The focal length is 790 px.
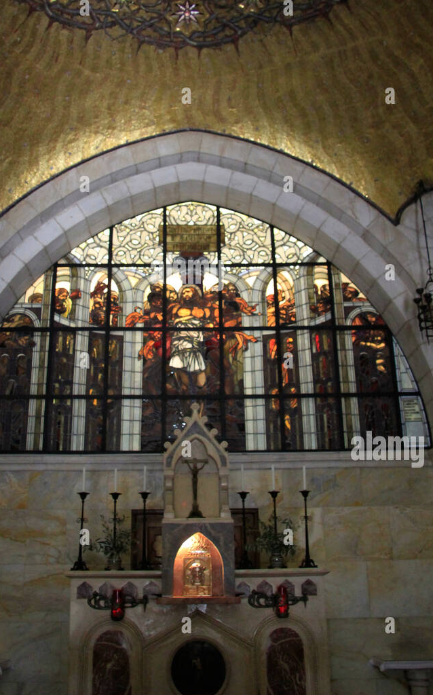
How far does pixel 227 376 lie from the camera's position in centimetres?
1066

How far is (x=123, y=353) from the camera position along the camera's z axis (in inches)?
420

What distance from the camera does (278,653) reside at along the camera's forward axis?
27.6 feet

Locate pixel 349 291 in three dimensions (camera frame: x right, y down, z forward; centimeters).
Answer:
(186, -78, 1100)

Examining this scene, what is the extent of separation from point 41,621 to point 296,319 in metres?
5.05

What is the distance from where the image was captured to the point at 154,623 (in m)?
8.52

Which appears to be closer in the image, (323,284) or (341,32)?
(341,32)

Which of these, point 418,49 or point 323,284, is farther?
point 323,284

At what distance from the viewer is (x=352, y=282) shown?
10.9 m

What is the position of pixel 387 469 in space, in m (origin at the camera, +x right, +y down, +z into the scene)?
(2.15, 1.53, 10.07)

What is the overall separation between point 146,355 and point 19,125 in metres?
3.45

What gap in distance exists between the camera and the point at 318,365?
1068cm

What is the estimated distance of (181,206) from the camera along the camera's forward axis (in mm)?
11370

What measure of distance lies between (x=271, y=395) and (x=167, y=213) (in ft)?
10.0

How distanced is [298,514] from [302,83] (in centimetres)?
543

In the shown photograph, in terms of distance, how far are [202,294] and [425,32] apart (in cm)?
440

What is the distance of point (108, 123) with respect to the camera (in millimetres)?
10222

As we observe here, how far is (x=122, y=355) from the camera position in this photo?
10.7 meters

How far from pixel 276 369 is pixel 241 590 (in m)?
3.15

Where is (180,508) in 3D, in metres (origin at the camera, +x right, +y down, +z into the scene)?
(-0.41, 1.80, 8.91)

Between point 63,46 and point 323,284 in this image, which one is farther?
point 323,284
